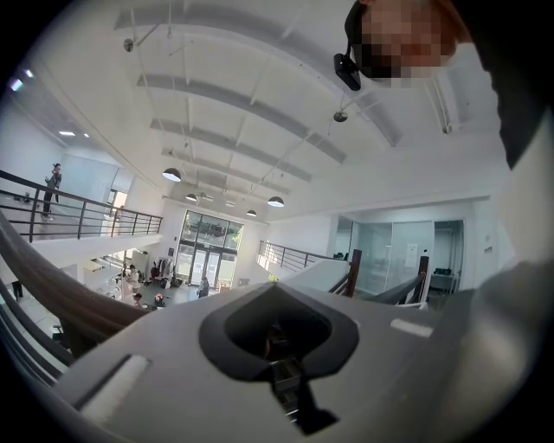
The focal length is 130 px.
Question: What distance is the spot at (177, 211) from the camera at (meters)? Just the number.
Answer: 5.67

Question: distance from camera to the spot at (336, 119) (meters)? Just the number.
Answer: 1.33

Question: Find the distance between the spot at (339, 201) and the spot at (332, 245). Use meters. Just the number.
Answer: 1.26

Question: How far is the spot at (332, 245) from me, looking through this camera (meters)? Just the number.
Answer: 3.49

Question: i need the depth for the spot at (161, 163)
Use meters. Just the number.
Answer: 3.87

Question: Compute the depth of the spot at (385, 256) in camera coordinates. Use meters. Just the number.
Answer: 3.30

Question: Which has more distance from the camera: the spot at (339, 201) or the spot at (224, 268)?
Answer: spot at (224, 268)

